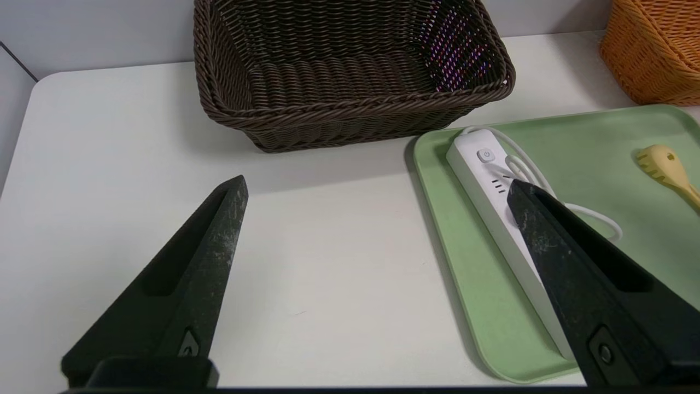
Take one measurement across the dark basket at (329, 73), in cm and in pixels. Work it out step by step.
True size ≈ 29.6 cm
Edge pixels: (197, 76), (514, 76)
Size in the image = 514 − 197 = 317 px
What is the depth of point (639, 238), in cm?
37.3
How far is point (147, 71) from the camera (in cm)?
44.3
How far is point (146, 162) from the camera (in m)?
0.381
